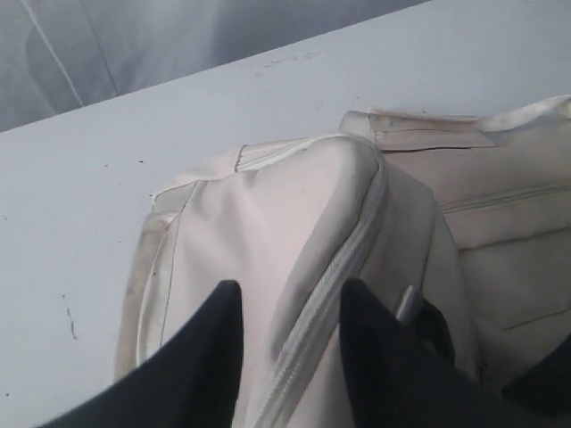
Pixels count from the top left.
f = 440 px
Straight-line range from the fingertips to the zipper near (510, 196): 0.300m.
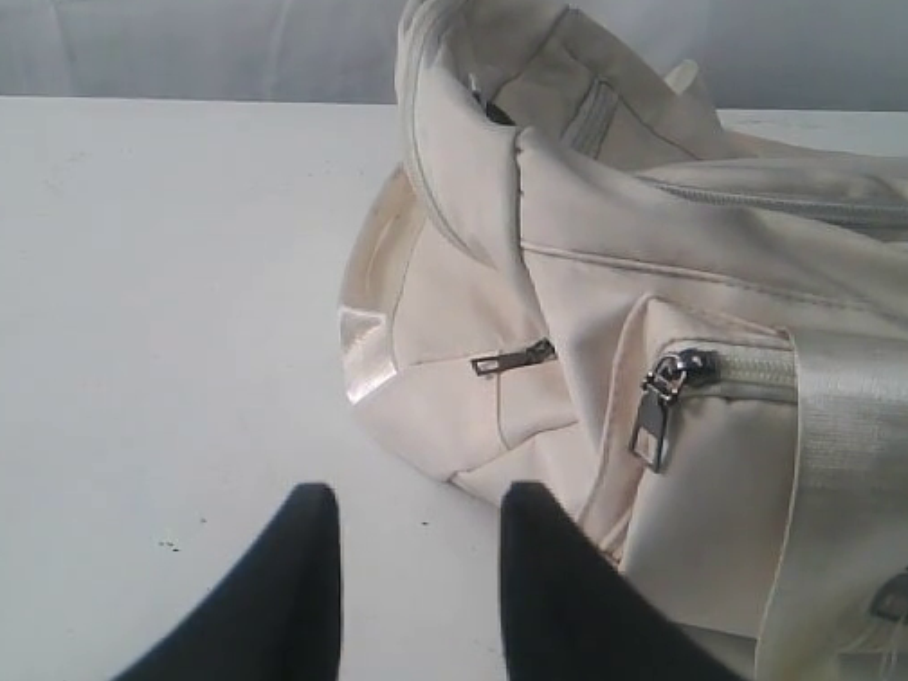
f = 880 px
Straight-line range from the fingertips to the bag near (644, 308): 0.144m.
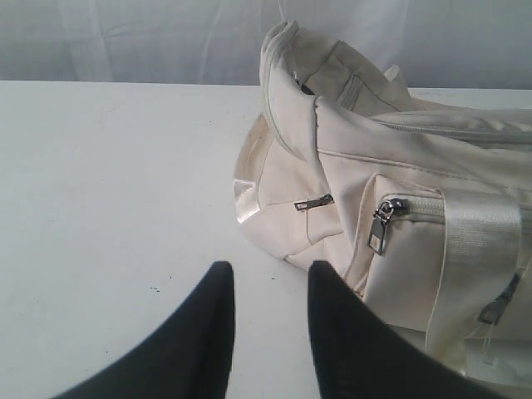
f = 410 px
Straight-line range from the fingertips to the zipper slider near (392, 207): 0.128m.
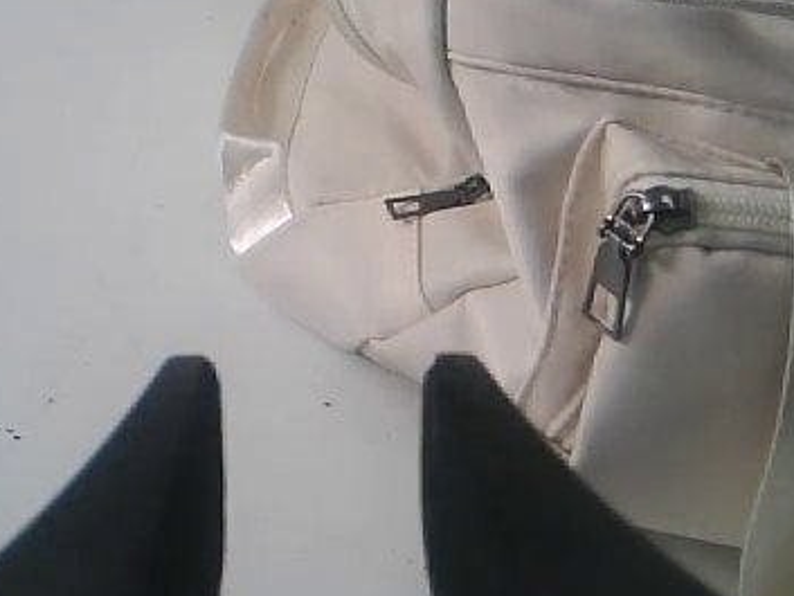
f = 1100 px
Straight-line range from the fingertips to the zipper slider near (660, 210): 0.128m.
